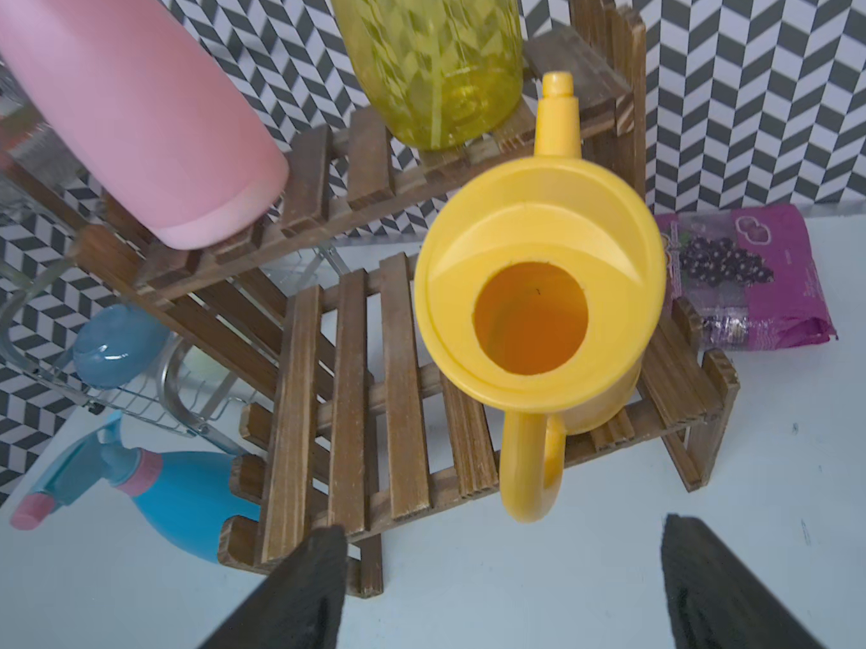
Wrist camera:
How much distance separates the camera from the shelf rack seen at (345, 396)?
Answer:
30.3cm or so.
what's the side-to-side gap from the fingers to the shelf rack seen at (345, 396)
Answer:
9.2cm left, approximately.
